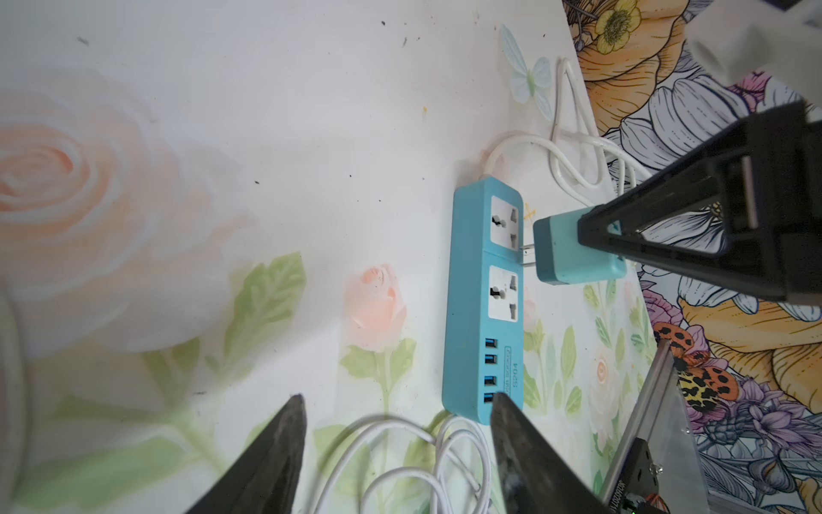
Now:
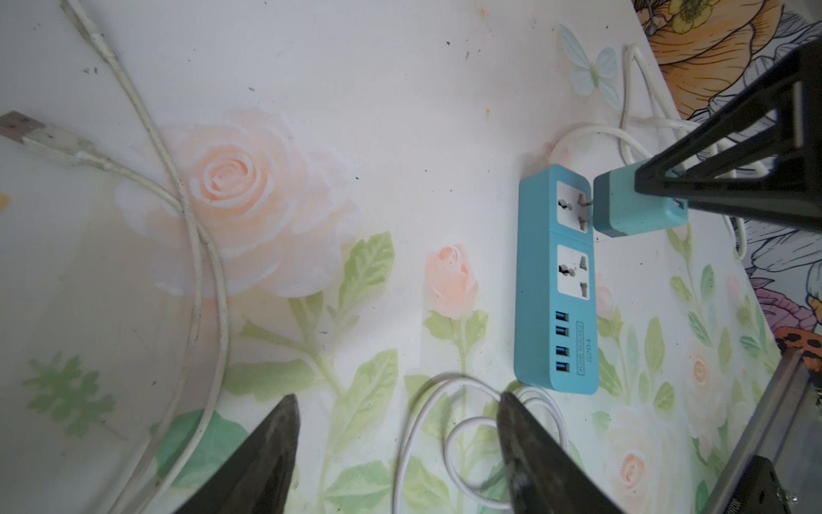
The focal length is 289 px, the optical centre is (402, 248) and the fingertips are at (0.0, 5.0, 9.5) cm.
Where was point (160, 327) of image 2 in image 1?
out of view
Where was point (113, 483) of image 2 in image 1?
out of view
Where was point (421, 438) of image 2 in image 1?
[332, 501]
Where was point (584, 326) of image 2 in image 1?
[512, 350]
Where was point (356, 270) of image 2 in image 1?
[252, 304]
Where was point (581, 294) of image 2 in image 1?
[510, 316]
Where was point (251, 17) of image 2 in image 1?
out of view
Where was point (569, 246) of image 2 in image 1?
[501, 266]
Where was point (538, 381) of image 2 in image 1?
[465, 413]
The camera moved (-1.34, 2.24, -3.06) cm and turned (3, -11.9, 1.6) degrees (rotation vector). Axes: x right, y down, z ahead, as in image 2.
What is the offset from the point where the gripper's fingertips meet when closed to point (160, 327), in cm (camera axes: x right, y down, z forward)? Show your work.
Match in image 1: out of view, so can't triangulate
Estimated depth ≈ 14.0 cm
Right of the camera ≈ -11.7 cm
Down from the camera ≈ 3.6 cm
Offset = (right, down, depth) − fingertips = (-11.7, 3.6, 14.0) − (0.0, 5.0, 9.5) = (-11.7, -1.4, 4.5) cm
If I closed now, would that point be between the fingertips? no
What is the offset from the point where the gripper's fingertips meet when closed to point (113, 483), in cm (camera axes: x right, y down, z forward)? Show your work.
Match in image 1: out of view, so can't triangulate
Estimated depth ≈ 12.4 cm
Right of the camera ≈ -12.4 cm
Down from the camera ≈ 9.5 cm
Offset = (right, down, depth) − fingertips = (-12.4, 9.5, 12.4) − (0.0, 5.0, 9.5) = (-12.4, 4.5, 2.9) cm
If I closed now, would that point be between the fingertips? no
